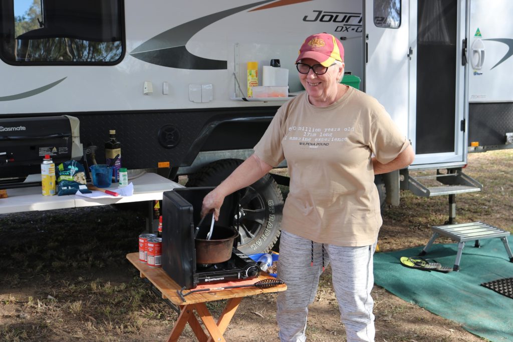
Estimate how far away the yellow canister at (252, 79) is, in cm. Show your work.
Endpoints: (252, 61), (252, 97)
Physical size: about 28.8 cm
Apparent size = 97 - 61 = 36 px
Focal length: about 560 px
Depth = focal length * physical size / apparent size = 560 * 28.8 / 36 = 448.0 cm
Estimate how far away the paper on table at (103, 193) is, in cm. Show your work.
Endpoints: (76, 195), (133, 185)
Physical size: about 37.3 cm
Apparent size = sqrt((133 - 76)^2 + (195 - 185)^2) = 58 px
Depth = focal length * physical size / apparent size = 560 * 37.3 / 58 = 360.1 cm
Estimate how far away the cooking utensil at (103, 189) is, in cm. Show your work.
Endpoints: (87, 185), (119, 195)
Physical size: about 22.0 cm
Apparent size = sqrt((119 - 87)^2 + (195 - 185)^2) = 34 px
Depth = focal length * physical size / apparent size = 560 * 22.0 / 34 = 362.4 cm
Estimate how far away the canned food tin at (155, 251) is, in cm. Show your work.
Endpoints: (154, 236), (154, 267)
Physical size: about 13.7 cm
Apparent size = 267 - 236 = 31 px
Depth = focal length * physical size / apparent size = 560 * 13.7 / 31 = 247.5 cm
